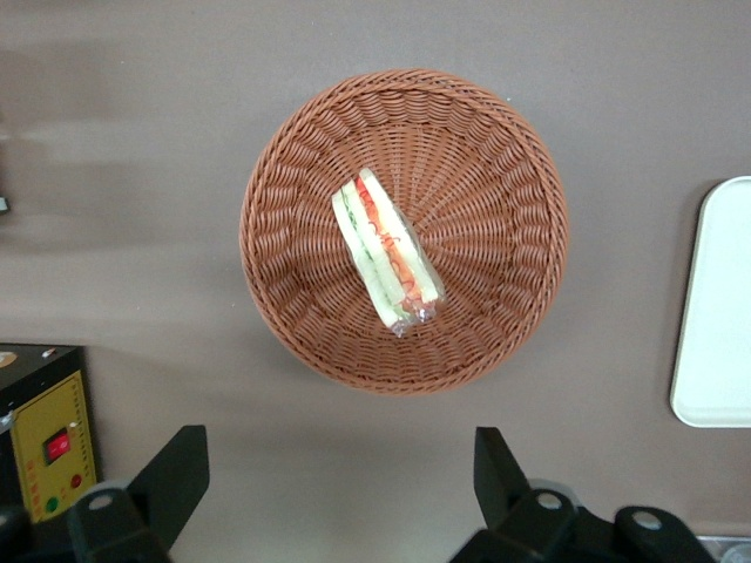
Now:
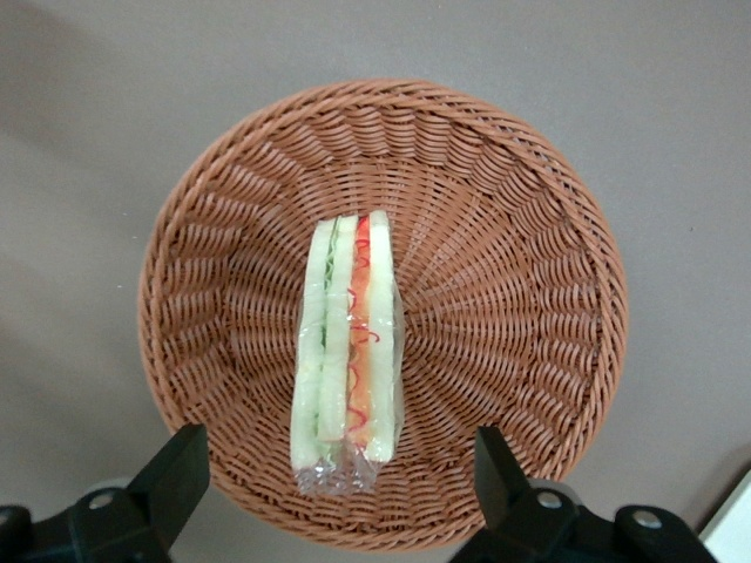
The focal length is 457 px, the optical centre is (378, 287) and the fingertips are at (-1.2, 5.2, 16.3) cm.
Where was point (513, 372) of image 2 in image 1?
[500, 258]
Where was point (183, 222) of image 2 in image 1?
[255, 238]
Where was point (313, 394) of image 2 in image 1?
[379, 285]
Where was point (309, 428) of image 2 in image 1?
[385, 302]
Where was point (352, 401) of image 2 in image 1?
[401, 278]
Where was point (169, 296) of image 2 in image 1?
[269, 287]
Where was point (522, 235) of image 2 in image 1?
[488, 160]
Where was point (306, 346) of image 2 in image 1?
[361, 263]
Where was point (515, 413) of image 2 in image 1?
[505, 287]
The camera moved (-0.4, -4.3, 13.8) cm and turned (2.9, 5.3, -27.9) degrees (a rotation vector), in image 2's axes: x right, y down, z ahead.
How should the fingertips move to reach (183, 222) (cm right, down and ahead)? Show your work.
Same point in image 1: (255, 238)
Lens distortion: small
Corrected for the turn = (255, 238) rotated by (-2.9, -5.3, 27.9) degrees = (244, 196)
Shift in x = 244 − 183 = 61 px
Pixels from centre = 244 − 378 = -134 px
Depth = (focal length × move right − pixels from centre × move ahead) ÷ shift = (457 × (-0.4) − (-134) × 13.8) ÷ 61 = (-182.8 − (-1849.2)) ÷ 61 = 1666.4 ÷ 61 = 27.3 cm
Right of the camera = (x − centre x) × depth ÷ focal length = (183 − 378) × 27.3 ÷ 457 = -11.6 cm
Down from the camera = (y − centre y) × depth ÷ focal length = (222 − 287) × 27.3 ÷ 457 = -3.9 cm
Offset = (right, down, depth) − fingertips = (-11.6, -3.9, 27.3) − (-1.2, 5.2, 16.3) = (-10.4, -9.1, 11.0) cm
Would the fingertips close on that exact spot? no
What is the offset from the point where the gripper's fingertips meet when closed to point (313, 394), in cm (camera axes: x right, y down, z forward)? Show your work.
Same point in image 1: (379, 285)
Lens distortion: small
Corrected for the turn = (379, 285) rotated by (-2.9, -5.3, 27.9) degrees = (334, 298)
Shift in y = 298 − 394 = -96 px
Pixels from centre = 298 − 287 = 11 px
Depth = (focal length × move down − pixels from centre × move ahead) ÷ shift = (457 × (-4.3) − 11 × 13.8) ÷ (-96) = (-1965.1 − 151.8) ÷ (-96) = -2116.9 ÷ (-96) = 22.1 cm
Right of the camera = (x − centre x) × depth ÷ focal length = (313 − 378) × 22.1 ÷ 457 = -3.1 cm
Down from the camera = (y − centre y) × depth ÷ focal length = (394 − 287) × 22.1 ÷ 457 = 5.2 cm
Offset = (right, down, depth) − fingertips = (-3.1, 5.2, 22.1) − (-1.2, 5.2, 16.3) = (-1.9, 0.0, 5.8) cm
Would the fingertips close on that exact spot? no
